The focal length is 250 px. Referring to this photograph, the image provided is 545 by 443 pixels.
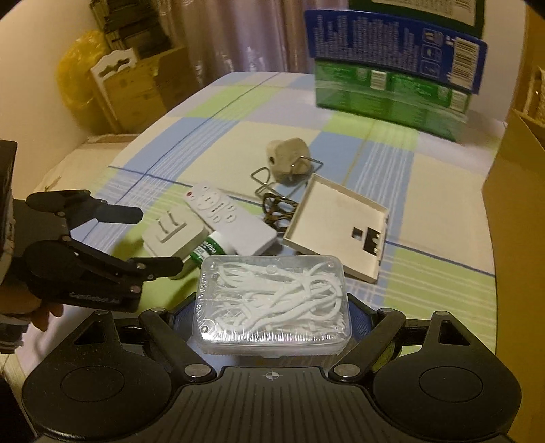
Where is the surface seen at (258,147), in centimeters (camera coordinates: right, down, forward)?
(-1.9, -12.7, 35.3)

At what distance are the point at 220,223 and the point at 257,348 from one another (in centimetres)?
16.7

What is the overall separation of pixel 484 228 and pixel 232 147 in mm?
359

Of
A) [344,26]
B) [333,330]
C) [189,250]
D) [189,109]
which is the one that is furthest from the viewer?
[189,109]

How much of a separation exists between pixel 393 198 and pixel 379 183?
0.028 m

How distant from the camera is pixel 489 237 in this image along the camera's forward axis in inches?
8.28

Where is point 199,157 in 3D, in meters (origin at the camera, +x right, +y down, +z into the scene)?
(-0.107, -0.118, 0.360)

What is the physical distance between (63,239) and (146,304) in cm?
10.5

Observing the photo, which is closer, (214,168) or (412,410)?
(412,410)

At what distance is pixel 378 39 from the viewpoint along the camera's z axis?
0.262 m

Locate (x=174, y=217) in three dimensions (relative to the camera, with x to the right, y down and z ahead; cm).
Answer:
(-9.7, -1.8, 24.3)

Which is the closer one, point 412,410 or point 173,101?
point 412,410

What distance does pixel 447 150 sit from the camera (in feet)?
1.011

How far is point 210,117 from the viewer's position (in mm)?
442

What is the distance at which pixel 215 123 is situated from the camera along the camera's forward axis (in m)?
0.422

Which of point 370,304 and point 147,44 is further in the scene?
point 147,44

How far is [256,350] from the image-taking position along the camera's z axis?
0.105 m

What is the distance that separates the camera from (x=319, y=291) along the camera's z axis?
0.401ft

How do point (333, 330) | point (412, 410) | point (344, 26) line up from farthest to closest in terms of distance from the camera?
point (344, 26)
point (333, 330)
point (412, 410)

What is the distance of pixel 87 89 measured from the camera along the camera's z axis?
97.4 cm

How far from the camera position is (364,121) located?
1.217ft

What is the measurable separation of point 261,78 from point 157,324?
63.7cm

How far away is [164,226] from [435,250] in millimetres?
271
